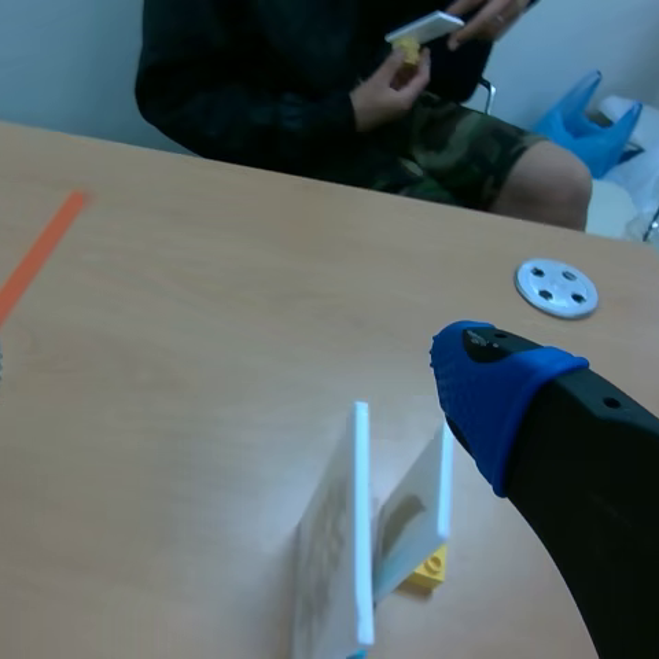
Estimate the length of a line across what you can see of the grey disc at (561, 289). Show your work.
Actual size ≈ 8.0 cm
Endpoints: (515, 274), (598, 302)
Apparent size = √((598 − 515)² + (302 − 274)²) = 88 px
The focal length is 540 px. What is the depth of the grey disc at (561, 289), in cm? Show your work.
Depth = focal length × actual size ÷ apparent size = 540 × 8.0 ÷ 88 = 49.1 cm
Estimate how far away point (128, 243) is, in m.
0.509
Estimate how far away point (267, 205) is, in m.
0.565
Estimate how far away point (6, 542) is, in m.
0.332
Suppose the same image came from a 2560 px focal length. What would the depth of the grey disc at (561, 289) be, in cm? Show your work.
Depth = focal length × actual size ÷ apparent size = 2560 × 8.0 ÷ 88 = 232.7 cm
